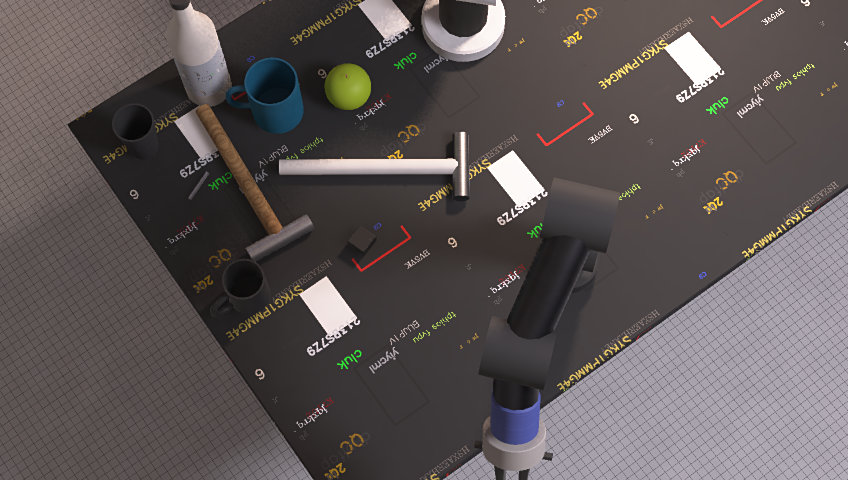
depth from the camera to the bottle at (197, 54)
2.23 meters
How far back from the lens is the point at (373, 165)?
2.33 meters
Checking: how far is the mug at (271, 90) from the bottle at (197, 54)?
0.20 meters
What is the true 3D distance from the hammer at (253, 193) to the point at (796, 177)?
0.87 meters
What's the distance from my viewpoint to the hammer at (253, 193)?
2.32 meters
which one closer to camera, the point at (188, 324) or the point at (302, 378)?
The point at (302, 378)
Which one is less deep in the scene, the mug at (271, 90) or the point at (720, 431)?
The mug at (271, 90)
